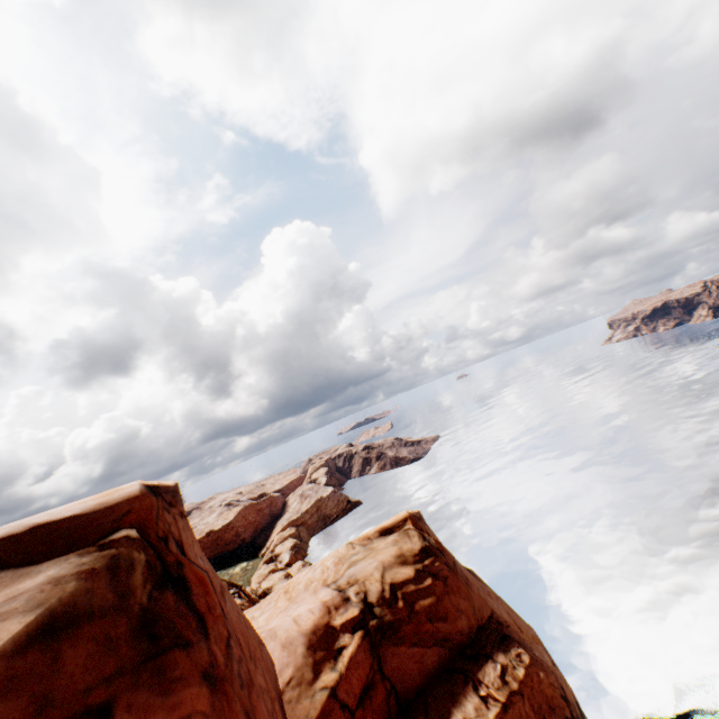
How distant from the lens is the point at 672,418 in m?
69.6

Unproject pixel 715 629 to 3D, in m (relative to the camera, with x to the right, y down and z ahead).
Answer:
(28.20, 21.43, 28.52)

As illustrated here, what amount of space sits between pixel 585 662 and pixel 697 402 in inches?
2605

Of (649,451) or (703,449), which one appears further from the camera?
(649,451)

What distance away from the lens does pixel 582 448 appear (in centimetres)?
7262

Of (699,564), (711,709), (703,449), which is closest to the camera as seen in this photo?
(711,709)

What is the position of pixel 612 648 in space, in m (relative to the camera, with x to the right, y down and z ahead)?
(21.42, 24.45, 30.39)

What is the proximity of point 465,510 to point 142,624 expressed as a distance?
70651 millimetres

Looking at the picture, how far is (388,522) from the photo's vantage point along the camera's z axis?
2366 centimetres

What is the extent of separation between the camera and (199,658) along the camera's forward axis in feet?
15.7

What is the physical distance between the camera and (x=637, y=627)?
103 ft

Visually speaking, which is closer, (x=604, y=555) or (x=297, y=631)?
(x=297, y=631)

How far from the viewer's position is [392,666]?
1524 centimetres

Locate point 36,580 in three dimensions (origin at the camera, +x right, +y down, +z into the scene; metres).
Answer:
(-4.39, 3.00, 4.88)

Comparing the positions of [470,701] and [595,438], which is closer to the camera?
[470,701]

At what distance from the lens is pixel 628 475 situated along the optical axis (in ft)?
183

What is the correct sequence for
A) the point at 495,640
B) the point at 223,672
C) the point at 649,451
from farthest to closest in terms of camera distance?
the point at 649,451 → the point at 495,640 → the point at 223,672

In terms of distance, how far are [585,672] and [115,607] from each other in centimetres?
3964

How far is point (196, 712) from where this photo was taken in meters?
4.11

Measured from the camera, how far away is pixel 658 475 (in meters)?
52.5

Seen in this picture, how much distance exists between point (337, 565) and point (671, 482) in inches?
2101

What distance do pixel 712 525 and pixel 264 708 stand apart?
2109 inches

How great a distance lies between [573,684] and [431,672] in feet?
75.2
